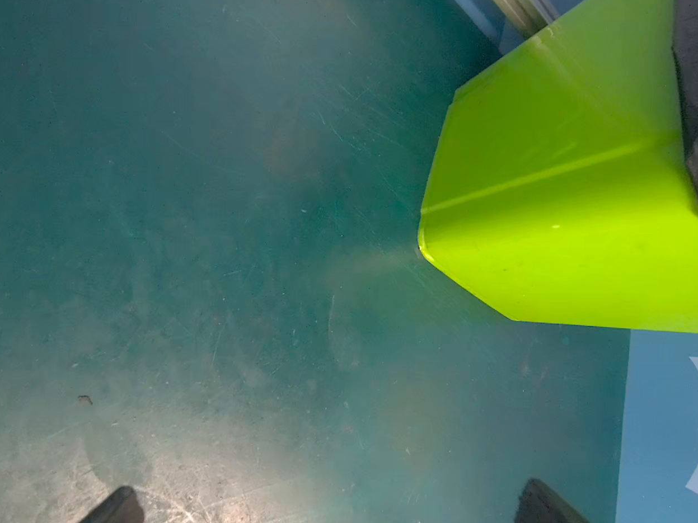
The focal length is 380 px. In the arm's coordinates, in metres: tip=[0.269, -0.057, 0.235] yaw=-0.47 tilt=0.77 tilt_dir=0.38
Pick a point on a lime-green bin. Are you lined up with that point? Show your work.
Lime-green bin: at (553, 176)
Spot straight below the gripper: (162, 376)
Gap right in the picture: about 0.254 m
Gap up in the picture: about 0.142 m
Picture right, in the arm's axes = (cos(yaw), sin(yaw)) = (cos(-0.47), sin(-0.47)) = (0.892, -0.453)
Picture up, in the arm's axes = (-sin(yaw), cos(yaw)) = (0.453, 0.892)
Move = gap right * picture right + gap up * picture up = 0.254 * (0.892, -0.453) + 0.142 * (0.453, 0.892) = (0.291, 0.012) m
New position = tip + move = (0.269, -0.057) + (0.291, 0.012) = (0.560, -0.045) m
Length of the move = sqrt(0.291^2 + 0.012^2) = 0.291 m
Lined up (within 0.02 m)? 0.291 >= 0.02, so no
